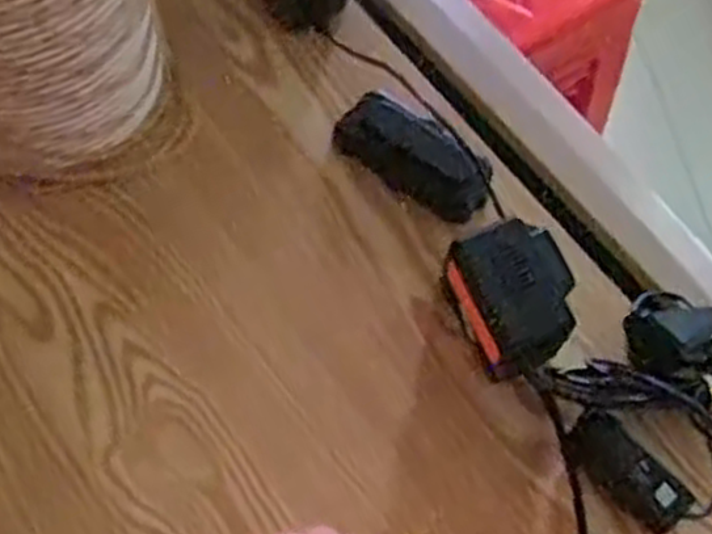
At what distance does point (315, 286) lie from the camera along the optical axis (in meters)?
0.650

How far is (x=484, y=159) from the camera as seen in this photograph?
26.68 inches

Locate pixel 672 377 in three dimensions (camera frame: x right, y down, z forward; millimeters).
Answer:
(190, 66, 602)

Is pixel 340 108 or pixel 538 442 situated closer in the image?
pixel 538 442

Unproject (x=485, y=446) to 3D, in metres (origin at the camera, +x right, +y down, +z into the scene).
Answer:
(0.079, 0.109, 0.604)

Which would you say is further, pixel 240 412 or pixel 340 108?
pixel 340 108

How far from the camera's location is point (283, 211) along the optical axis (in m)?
0.672

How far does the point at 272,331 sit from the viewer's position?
638 millimetres

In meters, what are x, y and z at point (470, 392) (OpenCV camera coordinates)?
(0.071, 0.078, 0.614)

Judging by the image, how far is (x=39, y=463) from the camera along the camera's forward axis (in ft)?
1.905

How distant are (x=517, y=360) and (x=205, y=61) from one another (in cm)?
30.8

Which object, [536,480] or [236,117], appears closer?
[536,480]

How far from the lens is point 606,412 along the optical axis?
1.960 feet

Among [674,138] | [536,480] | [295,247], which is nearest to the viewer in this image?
[536,480]

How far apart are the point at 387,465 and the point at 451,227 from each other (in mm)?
164

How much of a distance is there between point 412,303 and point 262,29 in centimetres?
23.2

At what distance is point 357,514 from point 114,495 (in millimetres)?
143

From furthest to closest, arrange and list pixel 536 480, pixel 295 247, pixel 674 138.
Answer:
pixel 674 138
pixel 295 247
pixel 536 480

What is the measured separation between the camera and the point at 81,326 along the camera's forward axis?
61.7 centimetres

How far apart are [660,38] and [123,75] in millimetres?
1264

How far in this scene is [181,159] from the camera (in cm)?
68.1

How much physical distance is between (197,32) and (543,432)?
36.8 cm

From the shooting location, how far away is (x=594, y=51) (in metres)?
1.062
